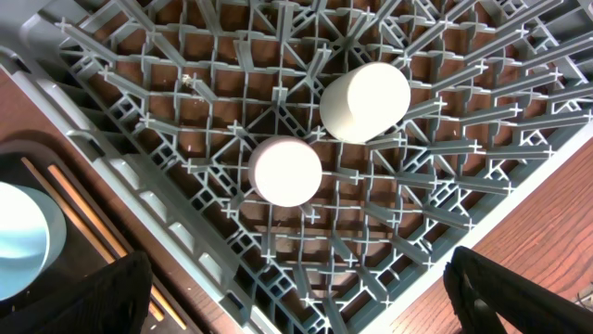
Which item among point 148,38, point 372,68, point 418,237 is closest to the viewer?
point 372,68

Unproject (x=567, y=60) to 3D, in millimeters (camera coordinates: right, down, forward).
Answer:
(325, -124, 354)

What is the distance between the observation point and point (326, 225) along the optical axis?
0.360 meters

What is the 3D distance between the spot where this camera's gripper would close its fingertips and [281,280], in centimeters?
27.9

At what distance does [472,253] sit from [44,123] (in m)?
0.428

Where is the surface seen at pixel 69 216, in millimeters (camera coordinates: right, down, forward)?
(-254, 58, 338)

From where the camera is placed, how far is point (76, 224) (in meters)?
0.339

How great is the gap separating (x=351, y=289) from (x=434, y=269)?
99 millimetres

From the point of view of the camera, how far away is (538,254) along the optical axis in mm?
385

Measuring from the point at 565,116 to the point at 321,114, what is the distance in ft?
0.930

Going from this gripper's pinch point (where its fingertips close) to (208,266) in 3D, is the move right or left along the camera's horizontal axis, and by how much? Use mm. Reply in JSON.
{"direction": "left", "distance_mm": 80}

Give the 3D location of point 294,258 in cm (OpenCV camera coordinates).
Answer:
(0.0, 11.0, 35.8)

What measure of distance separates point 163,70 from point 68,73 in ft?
0.328

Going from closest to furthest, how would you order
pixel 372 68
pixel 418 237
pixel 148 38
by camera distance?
pixel 372 68 → pixel 148 38 → pixel 418 237

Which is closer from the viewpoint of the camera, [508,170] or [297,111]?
[297,111]

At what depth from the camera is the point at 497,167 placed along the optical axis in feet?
1.185

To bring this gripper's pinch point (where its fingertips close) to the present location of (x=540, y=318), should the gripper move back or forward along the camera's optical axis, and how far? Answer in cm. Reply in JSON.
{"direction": "back", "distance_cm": 3.4}

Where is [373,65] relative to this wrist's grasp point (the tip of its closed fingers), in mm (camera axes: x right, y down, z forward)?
(68, -120, 161)

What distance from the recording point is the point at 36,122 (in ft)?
1.115

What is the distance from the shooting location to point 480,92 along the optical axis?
1.178 feet

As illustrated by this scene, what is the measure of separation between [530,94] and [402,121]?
0.537 feet

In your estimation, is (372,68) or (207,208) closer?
(372,68)

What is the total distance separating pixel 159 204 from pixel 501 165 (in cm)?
39.6

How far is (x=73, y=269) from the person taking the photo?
34.2 cm

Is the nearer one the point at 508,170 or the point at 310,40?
the point at 310,40

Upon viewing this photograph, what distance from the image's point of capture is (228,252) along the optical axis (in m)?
0.331

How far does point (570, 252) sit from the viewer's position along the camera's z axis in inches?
15.32
